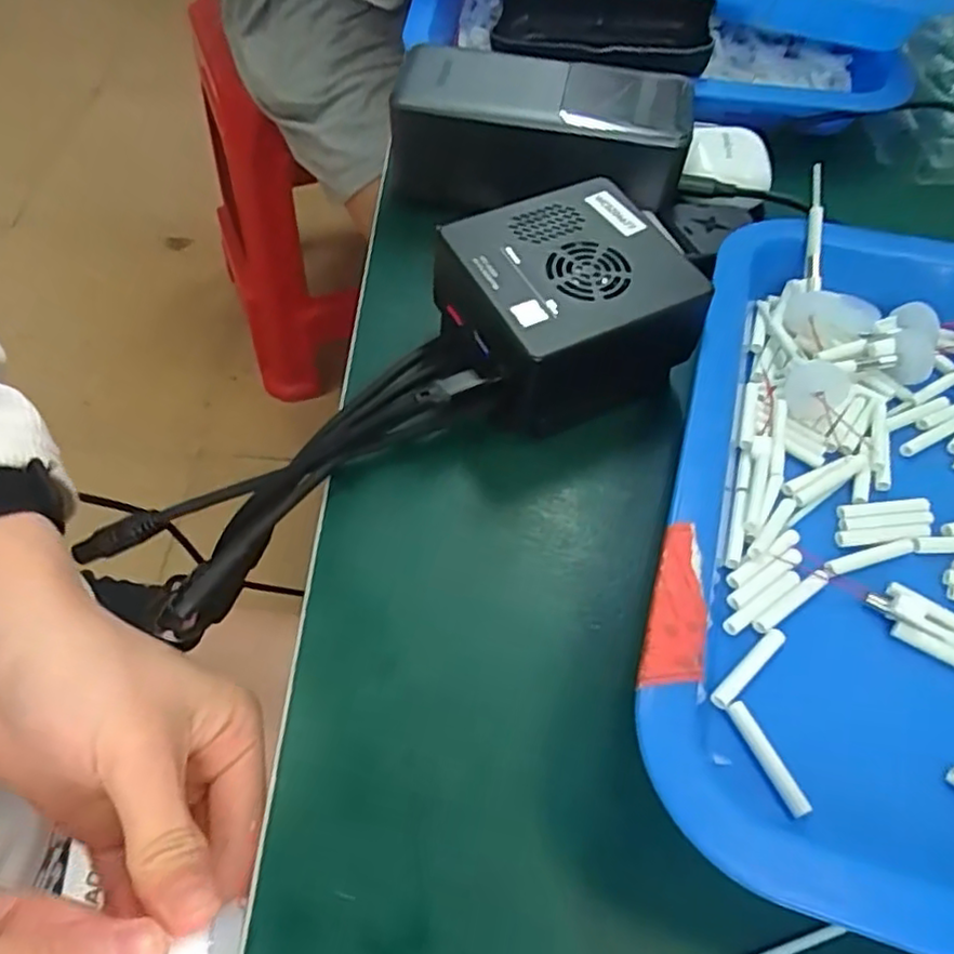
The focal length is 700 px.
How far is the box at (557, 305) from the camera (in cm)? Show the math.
Edges: (442, 333), (669, 237)
Real span ≈ 9.3 cm
Span in pixels = sqrt((669 - 442)^2 + (333 - 237)^2) = 246 px
Distance = focal length * real span / span in pixels = 700 * 9.3 / 246 = 26.5 cm
